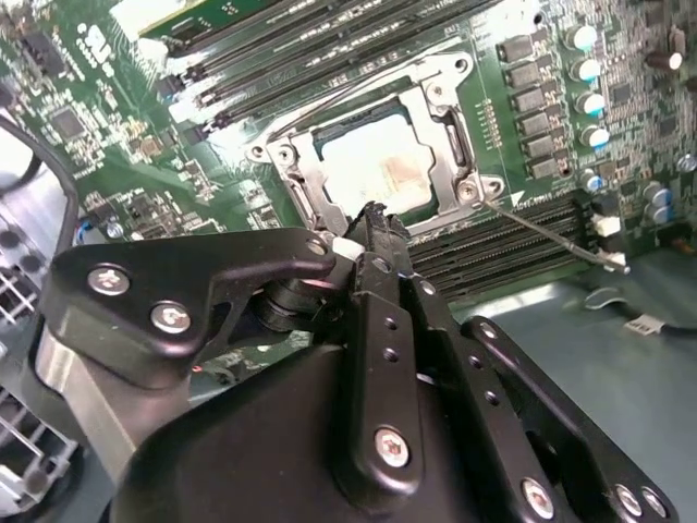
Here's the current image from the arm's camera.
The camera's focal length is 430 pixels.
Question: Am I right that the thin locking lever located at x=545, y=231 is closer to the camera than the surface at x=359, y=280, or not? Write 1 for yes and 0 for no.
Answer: 0

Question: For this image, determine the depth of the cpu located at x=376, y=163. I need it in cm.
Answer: 18.8 centimeters

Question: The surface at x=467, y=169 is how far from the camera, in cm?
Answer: 19.4 centimeters

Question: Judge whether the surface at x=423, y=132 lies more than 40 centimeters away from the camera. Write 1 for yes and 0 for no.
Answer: 0

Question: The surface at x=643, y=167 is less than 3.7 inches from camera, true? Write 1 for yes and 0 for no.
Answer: 0

